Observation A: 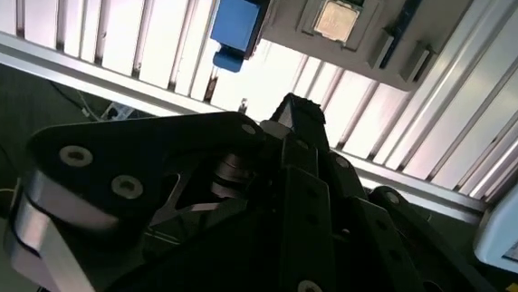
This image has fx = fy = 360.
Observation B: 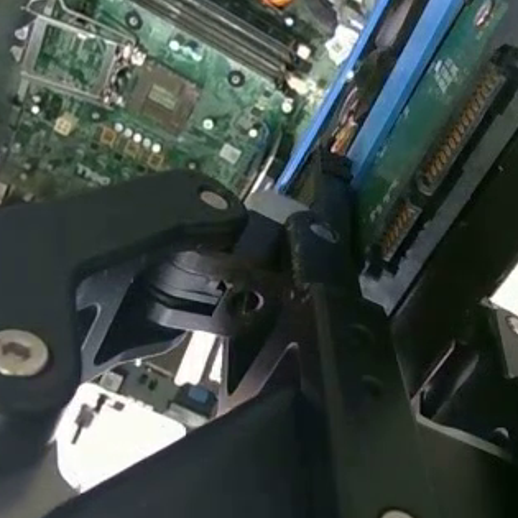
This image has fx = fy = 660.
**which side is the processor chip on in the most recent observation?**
left

